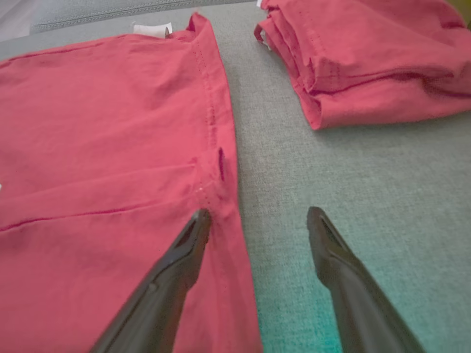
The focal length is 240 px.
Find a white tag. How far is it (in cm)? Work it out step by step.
Position in the image: (157, 31)
Edges: (133, 32), (172, 30)
Size in the image = sqrt((172 - 133)^2 + (32 - 30)^2) = 39 px
Actual size ≈ 3.4 cm
Depth = focal length * actual size / size in the image = 240 * 3.4 / 39 = 20.9 cm
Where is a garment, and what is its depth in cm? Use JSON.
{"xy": [388, 63], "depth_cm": 14.0}
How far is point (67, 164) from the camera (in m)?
0.139
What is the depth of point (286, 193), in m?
0.129
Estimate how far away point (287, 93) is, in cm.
17.1
